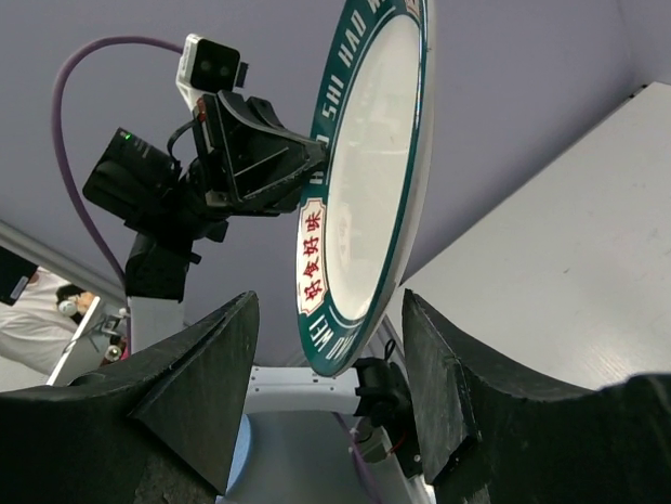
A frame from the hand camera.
Which is at a greater distance from the camera, the surface at (2,194) or the surface at (284,350)?
A) the surface at (2,194) B) the surface at (284,350)
B)
What depth would a depth sensor at the camera report for the surface at (273,404)?
A) 57.2 cm B) 102.7 cm C) 31.9 cm
A)
need distance the surface at (329,396) to the surface at (273,404)
A) 8.2 cm B) 11.7 cm
A)
How far away does the surface at (320,281) sit from the point where this was shot?
A) 53.4 cm B) 25.9 cm
B)
Is it more than 60 cm from the camera to the surface at (305,143)?
A) No B) Yes
A)
What distance is the surface at (23,123) from the camera at?
A) 59.6 cm B) 37.5 cm
A)
How far is the surface at (329,396) from me, looking through this camera?
A) 60.6 cm B) 595.8 cm C) 278.1 cm D) 129.8 cm
A)
